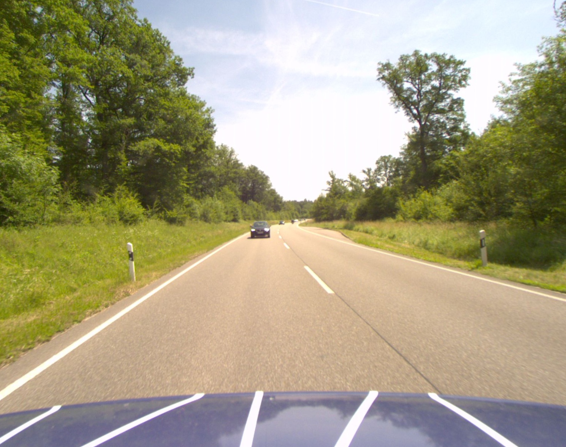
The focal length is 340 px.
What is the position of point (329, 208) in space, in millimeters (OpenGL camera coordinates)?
(10379, 3526, -80948)

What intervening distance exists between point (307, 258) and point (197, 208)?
48.1 m

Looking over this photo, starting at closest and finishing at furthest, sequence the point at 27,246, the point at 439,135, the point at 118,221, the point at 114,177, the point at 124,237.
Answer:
the point at 27,246
the point at 124,237
the point at 118,221
the point at 114,177
the point at 439,135

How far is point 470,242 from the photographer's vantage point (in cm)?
1586

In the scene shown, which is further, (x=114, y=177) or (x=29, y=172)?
(x=114, y=177)

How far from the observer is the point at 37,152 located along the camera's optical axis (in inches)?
661

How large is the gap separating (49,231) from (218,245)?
10.2 meters

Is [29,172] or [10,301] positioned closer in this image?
[10,301]

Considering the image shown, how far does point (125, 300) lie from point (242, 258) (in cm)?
769

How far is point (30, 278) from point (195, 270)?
475 centimetres

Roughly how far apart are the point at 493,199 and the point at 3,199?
27770mm

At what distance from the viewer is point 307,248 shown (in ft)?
61.3

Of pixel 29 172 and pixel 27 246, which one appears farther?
pixel 29 172

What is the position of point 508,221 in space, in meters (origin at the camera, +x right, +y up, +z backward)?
(12.72, 0.14, -20.30)

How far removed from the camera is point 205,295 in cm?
763

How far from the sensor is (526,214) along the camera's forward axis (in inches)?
763

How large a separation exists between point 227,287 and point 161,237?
51.5ft

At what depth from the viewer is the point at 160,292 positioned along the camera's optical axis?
815 centimetres

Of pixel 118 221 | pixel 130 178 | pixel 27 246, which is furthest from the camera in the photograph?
pixel 130 178

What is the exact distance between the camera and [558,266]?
1084 cm

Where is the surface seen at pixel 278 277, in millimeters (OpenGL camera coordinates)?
(-187, -1533, -9566)

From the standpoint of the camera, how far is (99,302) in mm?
6980

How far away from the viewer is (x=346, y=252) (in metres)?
15.9
